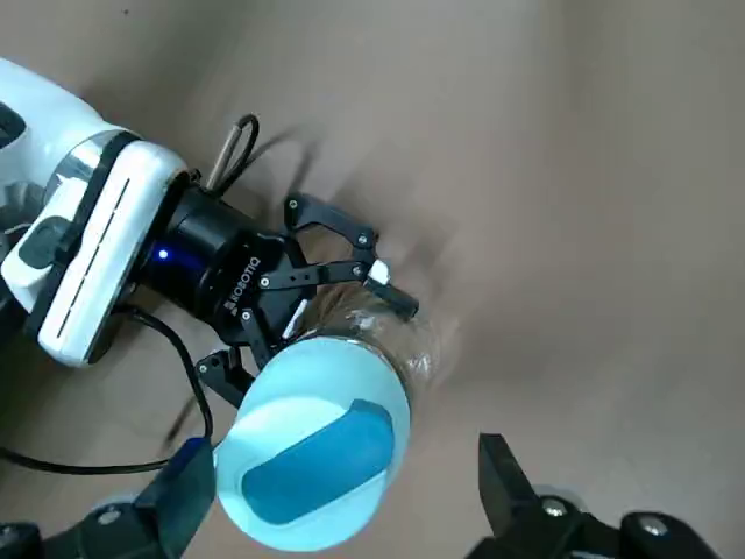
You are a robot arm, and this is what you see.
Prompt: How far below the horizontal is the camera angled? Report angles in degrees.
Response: 82

